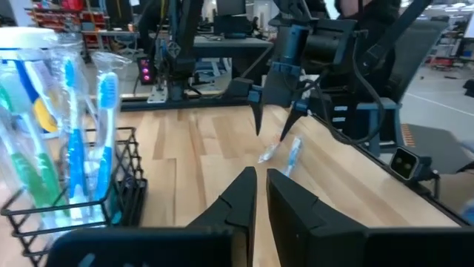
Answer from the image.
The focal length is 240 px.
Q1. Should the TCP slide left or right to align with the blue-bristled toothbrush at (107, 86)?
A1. Left.

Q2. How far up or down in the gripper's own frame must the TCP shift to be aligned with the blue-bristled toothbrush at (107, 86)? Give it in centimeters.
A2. 2.6 cm up.

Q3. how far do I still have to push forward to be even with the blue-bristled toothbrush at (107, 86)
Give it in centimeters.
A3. About 10.4 cm.

